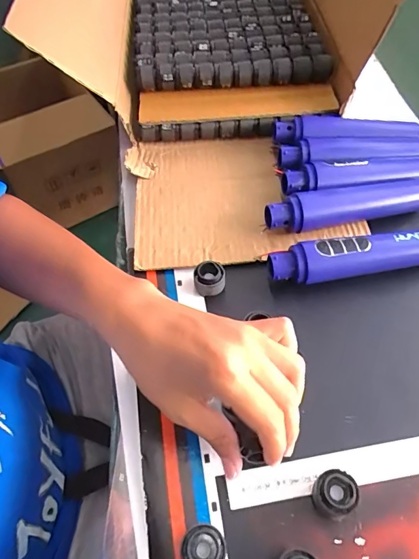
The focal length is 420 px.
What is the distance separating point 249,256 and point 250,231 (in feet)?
0.10

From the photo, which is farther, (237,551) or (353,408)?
(353,408)

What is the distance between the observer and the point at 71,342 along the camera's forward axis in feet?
1.82

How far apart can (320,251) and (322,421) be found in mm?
146

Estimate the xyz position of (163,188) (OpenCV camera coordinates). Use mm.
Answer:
(-52, -104, 475)

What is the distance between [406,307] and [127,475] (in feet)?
0.92

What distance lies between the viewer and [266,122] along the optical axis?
0.52 metres

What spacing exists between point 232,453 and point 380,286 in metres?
0.21

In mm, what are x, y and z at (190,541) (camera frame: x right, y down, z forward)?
(-12, 171, 274)

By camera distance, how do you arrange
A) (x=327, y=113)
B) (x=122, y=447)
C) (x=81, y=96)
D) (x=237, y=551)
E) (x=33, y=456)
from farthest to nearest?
1. (x=81, y=96)
2. (x=327, y=113)
3. (x=33, y=456)
4. (x=122, y=447)
5. (x=237, y=551)

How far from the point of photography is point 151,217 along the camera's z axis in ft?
1.47

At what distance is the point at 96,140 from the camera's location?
130.4 cm

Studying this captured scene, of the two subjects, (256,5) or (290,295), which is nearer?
(290,295)

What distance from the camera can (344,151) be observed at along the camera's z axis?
463mm

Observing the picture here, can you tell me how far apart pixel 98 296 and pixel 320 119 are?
0.34m

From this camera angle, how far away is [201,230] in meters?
0.44

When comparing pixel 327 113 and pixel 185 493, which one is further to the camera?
pixel 327 113

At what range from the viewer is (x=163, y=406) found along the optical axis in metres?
0.29

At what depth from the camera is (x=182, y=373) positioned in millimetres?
270

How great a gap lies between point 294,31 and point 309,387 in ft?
1.52

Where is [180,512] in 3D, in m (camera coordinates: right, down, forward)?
(-0.020, 0.165, 0.297)

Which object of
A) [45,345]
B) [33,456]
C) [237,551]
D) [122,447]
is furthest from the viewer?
[45,345]

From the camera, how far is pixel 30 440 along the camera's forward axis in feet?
1.28
